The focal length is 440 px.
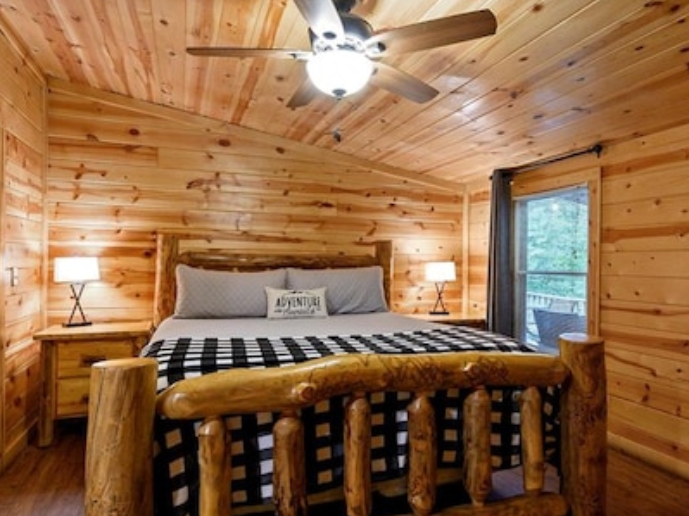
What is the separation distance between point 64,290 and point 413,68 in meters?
2.89

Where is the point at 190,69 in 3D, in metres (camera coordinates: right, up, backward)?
(-0.96, 1.16, -2.76)

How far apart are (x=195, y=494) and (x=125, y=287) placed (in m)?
2.34

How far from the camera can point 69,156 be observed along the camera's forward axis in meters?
3.28

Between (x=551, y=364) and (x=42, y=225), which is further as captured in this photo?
(x=42, y=225)

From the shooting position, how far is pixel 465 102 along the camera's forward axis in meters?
2.68

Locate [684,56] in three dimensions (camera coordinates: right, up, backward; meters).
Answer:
(1.47, 0.87, -1.95)

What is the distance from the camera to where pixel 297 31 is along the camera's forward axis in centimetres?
212

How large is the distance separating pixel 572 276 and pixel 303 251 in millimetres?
2164

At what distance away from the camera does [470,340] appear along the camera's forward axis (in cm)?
210

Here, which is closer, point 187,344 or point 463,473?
point 463,473

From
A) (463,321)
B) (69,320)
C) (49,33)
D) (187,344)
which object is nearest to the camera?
(187,344)

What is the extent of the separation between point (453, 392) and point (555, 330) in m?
2.28

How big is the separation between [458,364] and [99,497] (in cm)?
123

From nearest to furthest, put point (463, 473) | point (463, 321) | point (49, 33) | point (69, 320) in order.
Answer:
1. point (463, 473)
2. point (49, 33)
3. point (69, 320)
4. point (463, 321)

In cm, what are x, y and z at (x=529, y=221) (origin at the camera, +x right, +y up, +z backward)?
(161, 31, -390)

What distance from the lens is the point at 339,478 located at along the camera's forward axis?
1.65m

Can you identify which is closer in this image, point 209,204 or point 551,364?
point 551,364

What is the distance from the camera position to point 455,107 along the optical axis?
9.12 ft

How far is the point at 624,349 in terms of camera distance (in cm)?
284

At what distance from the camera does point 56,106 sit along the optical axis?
3.25m

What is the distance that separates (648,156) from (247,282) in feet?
8.89

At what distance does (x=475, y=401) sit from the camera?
1.67m
